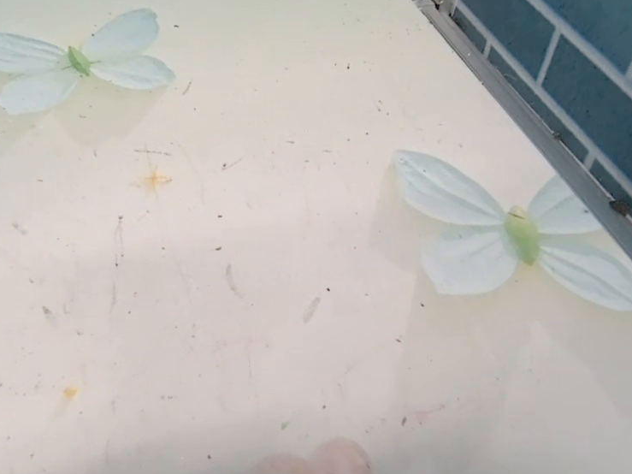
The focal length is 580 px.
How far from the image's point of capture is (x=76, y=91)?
0.298 metres

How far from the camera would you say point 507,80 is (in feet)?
1.418

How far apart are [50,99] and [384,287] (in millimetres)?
193

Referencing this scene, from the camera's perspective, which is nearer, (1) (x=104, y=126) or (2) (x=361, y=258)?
(2) (x=361, y=258)

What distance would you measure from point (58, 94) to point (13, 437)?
0.592ft

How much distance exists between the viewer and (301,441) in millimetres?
182

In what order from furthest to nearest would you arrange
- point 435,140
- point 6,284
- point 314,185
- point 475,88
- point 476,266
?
point 475,88
point 435,140
point 314,185
point 476,266
point 6,284

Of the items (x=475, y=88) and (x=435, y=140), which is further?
(x=475, y=88)

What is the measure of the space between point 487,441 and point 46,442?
0.141m

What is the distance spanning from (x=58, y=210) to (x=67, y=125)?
0.190ft

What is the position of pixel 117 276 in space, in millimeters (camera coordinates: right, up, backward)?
(-77, -15, -219)

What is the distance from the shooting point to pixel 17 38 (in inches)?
12.90

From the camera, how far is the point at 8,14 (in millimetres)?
344

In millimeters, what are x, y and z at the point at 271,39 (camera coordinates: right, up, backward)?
(-27, 107, -347)

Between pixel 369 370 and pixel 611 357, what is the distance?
0.295ft

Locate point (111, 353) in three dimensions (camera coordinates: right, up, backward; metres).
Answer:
(-0.072, -0.039, -0.196)

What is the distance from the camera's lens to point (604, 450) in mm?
191

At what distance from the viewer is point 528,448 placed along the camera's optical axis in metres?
0.189

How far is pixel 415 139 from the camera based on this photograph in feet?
0.965

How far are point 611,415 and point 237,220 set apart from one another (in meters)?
0.154

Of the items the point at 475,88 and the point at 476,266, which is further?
the point at 475,88

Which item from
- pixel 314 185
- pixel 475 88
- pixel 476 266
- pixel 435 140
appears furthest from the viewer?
pixel 475 88

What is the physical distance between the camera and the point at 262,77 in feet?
1.053
